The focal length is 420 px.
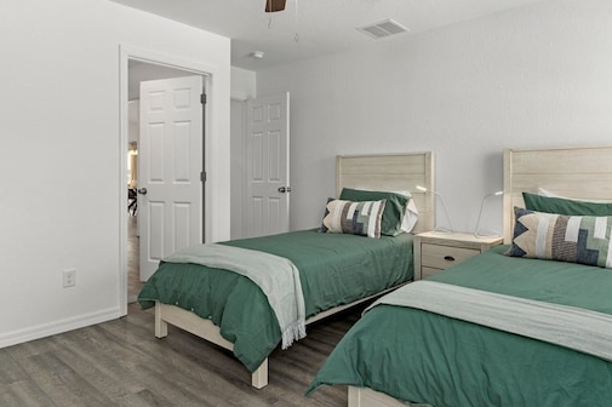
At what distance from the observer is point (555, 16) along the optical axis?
119 inches

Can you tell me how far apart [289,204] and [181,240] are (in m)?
1.26

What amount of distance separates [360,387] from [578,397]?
80cm

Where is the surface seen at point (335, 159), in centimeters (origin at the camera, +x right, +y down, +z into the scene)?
(33, -49, 462)

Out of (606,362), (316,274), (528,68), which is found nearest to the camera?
(606,362)

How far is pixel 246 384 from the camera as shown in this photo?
2.37 metres

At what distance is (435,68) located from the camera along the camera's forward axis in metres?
3.76

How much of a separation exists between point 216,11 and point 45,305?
2561mm

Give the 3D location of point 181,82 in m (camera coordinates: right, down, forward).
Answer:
(-1.24, -1.21, 4.26)

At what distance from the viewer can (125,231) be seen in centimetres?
353

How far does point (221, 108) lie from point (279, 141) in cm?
85

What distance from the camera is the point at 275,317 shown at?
2.35 metres

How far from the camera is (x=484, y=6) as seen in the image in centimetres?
322

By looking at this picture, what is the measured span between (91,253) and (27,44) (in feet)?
5.06

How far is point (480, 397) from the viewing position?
143 cm

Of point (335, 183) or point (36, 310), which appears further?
point (335, 183)

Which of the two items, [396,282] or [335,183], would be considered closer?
[396,282]

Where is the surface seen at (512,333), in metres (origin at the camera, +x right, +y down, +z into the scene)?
(0.73, 0.46, 1.46)

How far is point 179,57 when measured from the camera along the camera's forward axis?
379 centimetres

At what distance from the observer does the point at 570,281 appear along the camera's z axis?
1969 mm

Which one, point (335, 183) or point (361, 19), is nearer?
point (361, 19)

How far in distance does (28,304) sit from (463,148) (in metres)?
3.52

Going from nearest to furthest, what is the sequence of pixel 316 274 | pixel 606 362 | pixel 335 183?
pixel 606 362 → pixel 316 274 → pixel 335 183
